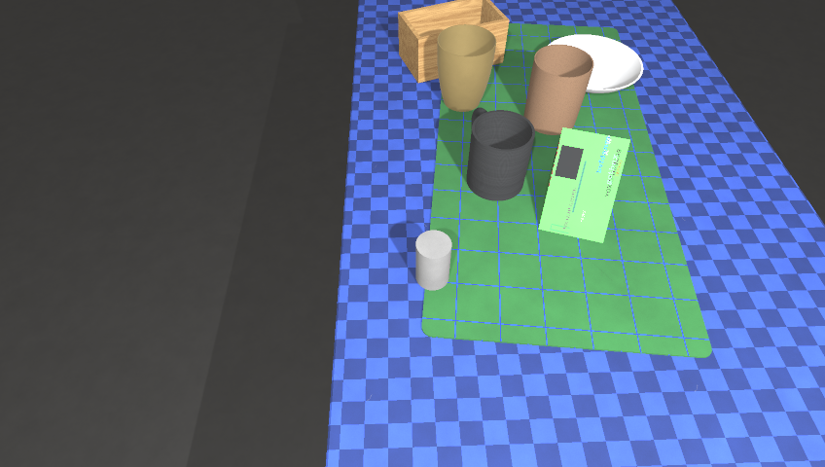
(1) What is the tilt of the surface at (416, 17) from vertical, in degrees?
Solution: 0
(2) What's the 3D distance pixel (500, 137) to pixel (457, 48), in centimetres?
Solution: 17.0
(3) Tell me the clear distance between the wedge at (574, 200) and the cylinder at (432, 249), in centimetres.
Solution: 12.2
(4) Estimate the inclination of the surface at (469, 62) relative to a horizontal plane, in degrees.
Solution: 89
